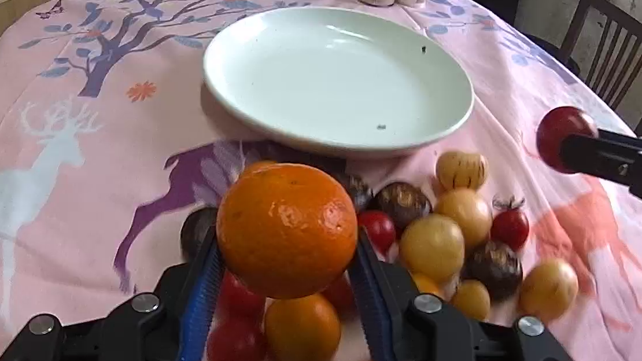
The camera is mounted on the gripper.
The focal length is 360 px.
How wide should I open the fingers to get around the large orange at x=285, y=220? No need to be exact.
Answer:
40 mm
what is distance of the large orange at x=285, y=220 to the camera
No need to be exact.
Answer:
93 mm
